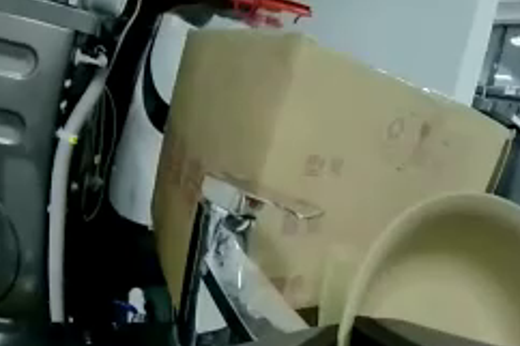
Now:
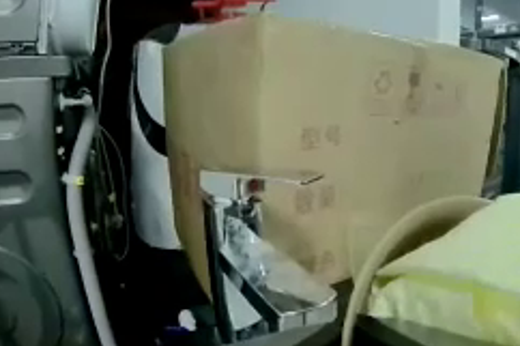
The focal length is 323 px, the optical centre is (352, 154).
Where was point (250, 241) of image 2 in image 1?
[234, 254]
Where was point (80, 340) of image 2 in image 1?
[28, 288]
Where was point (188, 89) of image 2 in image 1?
[205, 81]
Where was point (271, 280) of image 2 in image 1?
[246, 296]
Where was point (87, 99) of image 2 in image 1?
[101, 60]
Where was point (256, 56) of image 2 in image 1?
[285, 75]
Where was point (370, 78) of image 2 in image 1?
[385, 120]
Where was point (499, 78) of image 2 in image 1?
[503, 146]
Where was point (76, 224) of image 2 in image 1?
[58, 180]
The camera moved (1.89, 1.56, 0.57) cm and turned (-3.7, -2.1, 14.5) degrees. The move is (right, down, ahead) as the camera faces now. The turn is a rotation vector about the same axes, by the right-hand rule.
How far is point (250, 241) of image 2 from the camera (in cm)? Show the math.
Match in image 1: (234, 254)
Lens distortion: too large to triangulate
Depth by eye: about 25.4 cm
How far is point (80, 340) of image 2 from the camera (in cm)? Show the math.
Match in image 1: (28, 288)
Lens distortion: too large to triangulate
Depth by eye: about 40.8 cm
